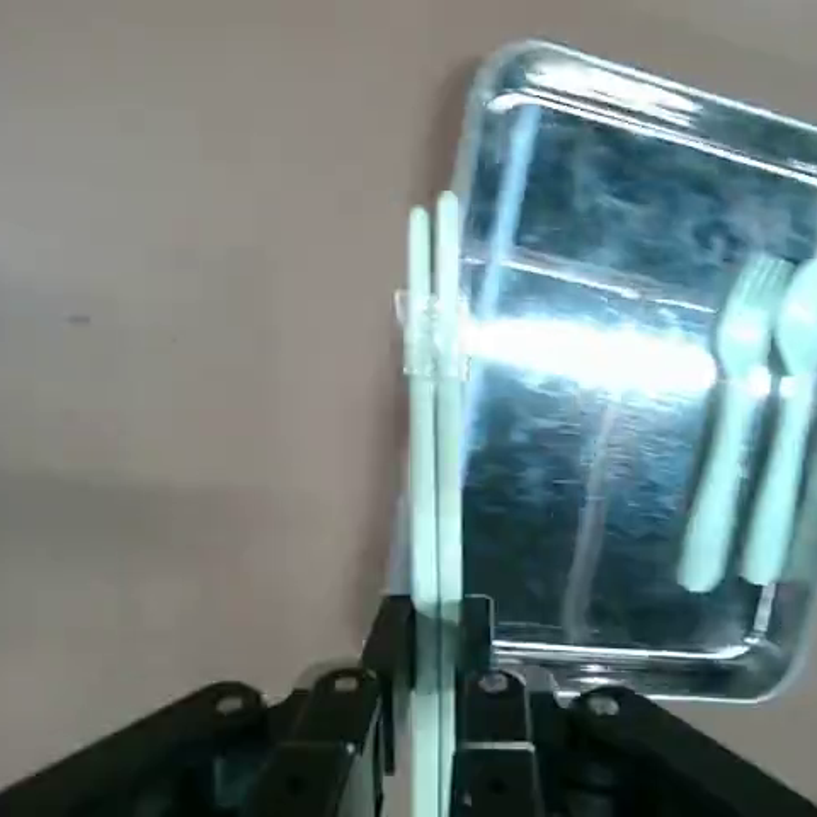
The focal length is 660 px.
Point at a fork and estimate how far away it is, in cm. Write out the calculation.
Position in the image: (741, 336)
Edge pixels: (699, 591), (760, 254)
Size in pixels = √((760 − 699)² + (591 − 254)²) = 342 px
Real size ≈ 16.3 cm
Depth = focal length × real size / size in pixels = 660 × 16.3 / 342 = 31.5 cm
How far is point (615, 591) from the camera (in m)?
0.31
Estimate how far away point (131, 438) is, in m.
0.26
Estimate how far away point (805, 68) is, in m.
0.30
